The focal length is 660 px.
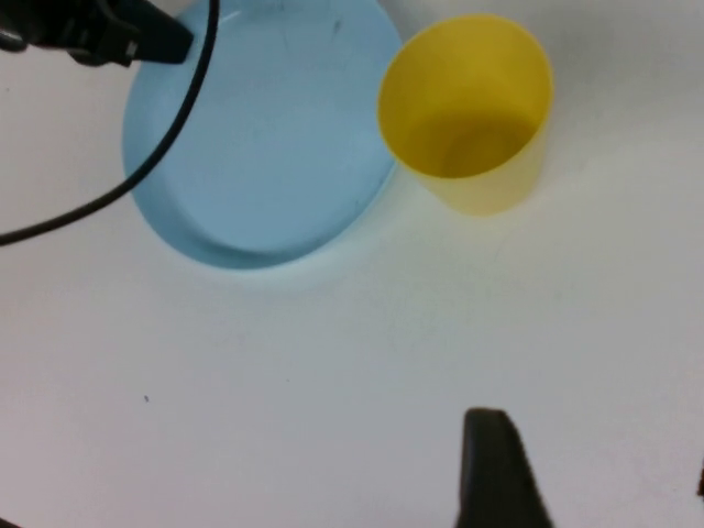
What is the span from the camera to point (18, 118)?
0.51m

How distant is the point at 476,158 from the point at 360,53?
10.4 cm

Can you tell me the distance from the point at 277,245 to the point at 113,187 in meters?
0.14

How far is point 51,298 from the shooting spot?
464 millimetres

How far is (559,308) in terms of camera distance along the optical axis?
0.35 metres

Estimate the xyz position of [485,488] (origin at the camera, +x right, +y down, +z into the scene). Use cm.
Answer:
(1.8, 2.8, 8.5)

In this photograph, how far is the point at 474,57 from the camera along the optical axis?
329 mm

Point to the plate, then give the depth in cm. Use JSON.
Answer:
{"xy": [263, 132], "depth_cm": 42.9}

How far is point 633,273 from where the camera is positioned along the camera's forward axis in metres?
0.34

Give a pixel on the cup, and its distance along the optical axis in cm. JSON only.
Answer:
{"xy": [466, 109], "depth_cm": 36.7}

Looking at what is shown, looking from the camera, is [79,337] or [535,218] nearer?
[535,218]

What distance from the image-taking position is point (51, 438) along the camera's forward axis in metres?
0.44

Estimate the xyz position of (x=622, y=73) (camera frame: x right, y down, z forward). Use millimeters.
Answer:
(150, -107, 361)

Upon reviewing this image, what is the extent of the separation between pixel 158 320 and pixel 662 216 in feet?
0.99

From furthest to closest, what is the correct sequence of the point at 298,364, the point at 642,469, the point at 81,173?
the point at 81,173
the point at 298,364
the point at 642,469

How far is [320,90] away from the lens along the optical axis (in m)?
0.42

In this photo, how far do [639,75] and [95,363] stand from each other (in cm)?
37.2

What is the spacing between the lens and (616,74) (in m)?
0.36
